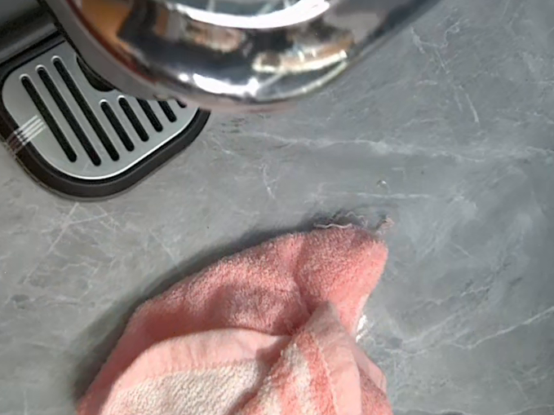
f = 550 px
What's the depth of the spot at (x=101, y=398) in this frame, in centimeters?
27.5 centimeters
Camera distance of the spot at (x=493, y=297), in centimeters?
38.9 centimeters
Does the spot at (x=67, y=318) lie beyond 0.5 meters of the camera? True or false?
false
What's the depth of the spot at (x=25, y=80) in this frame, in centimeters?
26.0 centimeters
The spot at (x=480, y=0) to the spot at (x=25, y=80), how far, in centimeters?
32.1 centimeters
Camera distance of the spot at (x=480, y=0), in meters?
0.405 meters
